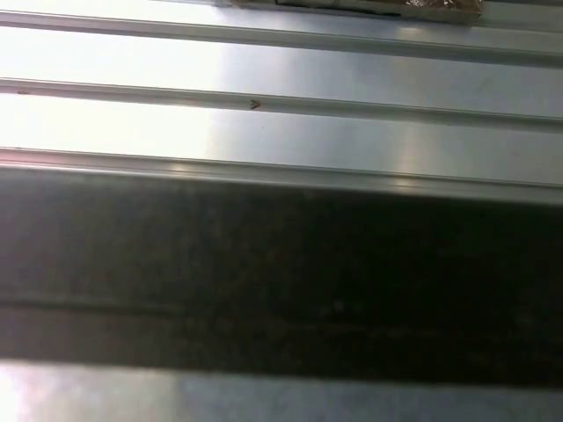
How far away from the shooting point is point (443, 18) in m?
0.202

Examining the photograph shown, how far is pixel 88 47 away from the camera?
197mm

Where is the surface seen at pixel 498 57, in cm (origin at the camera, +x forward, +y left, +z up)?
(20.5, -13.0, 9.4)

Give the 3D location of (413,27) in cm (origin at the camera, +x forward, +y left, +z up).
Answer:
(20.5, -8.0, 11.1)

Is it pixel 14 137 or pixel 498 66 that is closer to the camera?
pixel 14 137

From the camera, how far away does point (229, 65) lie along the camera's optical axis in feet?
0.653

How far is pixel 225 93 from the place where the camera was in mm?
196

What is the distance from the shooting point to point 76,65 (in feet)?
0.640

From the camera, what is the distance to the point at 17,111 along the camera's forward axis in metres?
0.188

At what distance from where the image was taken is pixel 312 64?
201mm

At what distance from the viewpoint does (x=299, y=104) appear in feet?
0.656

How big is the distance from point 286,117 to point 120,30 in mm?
111

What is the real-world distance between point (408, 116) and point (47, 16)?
8.45 inches

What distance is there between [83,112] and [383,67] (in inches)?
6.72

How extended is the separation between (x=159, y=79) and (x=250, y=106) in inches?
2.10

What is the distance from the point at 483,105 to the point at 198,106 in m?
0.163

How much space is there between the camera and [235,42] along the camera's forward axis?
0.204 meters

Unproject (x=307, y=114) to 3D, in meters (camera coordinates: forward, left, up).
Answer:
(0.197, -0.016, 0.056)

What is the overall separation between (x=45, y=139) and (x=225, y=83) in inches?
3.98
